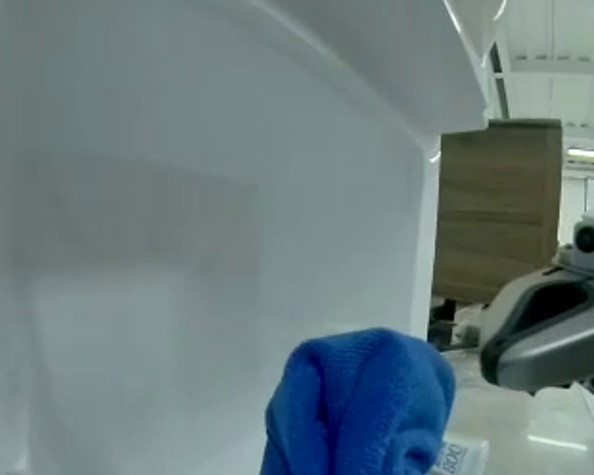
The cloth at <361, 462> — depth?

It's about 5.9 cm away.

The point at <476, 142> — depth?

It's about 77.1 cm away.

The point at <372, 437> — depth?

It's about 6.2 cm away.

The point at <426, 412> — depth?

It's about 6.9 cm away.

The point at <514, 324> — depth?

It's about 12.6 cm away.

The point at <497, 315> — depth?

It's about 14.0 cm away.

